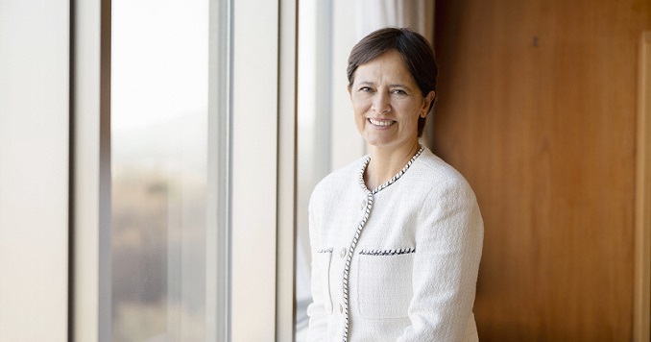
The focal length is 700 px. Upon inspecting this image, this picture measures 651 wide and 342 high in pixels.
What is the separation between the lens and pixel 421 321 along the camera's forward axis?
4.20ft

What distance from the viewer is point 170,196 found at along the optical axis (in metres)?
2.42

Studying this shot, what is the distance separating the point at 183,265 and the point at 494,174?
2458 mm

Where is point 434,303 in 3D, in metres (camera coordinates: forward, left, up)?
(1.27, -0.20, -0.24)

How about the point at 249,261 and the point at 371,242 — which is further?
the point at 249,261

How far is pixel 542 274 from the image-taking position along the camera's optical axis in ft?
14.3

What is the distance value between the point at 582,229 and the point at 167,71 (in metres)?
2.93

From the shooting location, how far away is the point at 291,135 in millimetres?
2814

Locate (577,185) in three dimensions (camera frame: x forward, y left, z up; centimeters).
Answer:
(430, -154, -9)

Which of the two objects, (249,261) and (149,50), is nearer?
(149,50)

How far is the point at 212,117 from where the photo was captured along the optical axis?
108 inches

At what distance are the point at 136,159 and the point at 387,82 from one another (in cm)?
106

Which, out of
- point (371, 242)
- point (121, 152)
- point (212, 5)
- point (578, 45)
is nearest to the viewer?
point (371, 242)

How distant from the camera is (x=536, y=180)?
435 cm

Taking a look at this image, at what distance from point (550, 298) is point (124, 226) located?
3095 mm

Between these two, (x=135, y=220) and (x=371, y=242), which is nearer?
(x=371, y=242)

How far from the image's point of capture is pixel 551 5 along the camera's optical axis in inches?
169

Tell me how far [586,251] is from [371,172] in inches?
125

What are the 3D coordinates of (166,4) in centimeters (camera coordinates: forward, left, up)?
(236, 53, 56)

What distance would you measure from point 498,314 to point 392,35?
11.1ft

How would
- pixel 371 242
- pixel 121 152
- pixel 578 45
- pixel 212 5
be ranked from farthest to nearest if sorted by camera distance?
1. pixel 578 45
2. pixel 212 5
3. pixel 121 152
4. pixel 371 242

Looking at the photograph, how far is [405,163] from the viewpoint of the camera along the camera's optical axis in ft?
4.83

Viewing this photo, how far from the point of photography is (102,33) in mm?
1521
